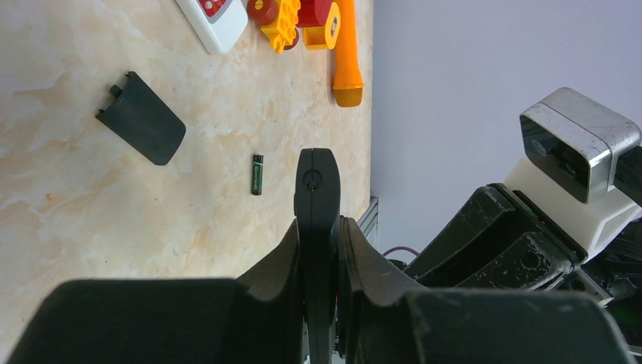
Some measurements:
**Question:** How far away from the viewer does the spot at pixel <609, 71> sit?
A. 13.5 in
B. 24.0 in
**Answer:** B

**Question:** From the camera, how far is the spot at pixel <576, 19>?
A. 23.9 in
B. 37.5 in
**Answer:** A

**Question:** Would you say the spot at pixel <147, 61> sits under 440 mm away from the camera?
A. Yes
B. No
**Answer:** A

